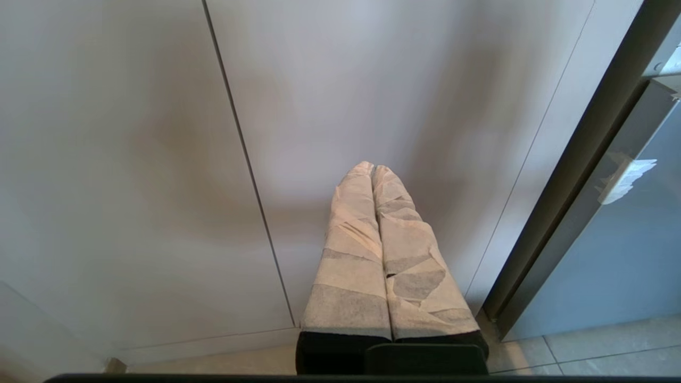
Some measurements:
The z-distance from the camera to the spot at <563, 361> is 0.96 metres.
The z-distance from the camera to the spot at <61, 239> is 0.55 metres.
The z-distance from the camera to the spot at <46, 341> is 0.71 metres.
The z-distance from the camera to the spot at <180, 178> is 0.51 metres.
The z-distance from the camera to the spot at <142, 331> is 0.80 metres.
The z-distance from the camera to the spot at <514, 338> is 0.97 metres.
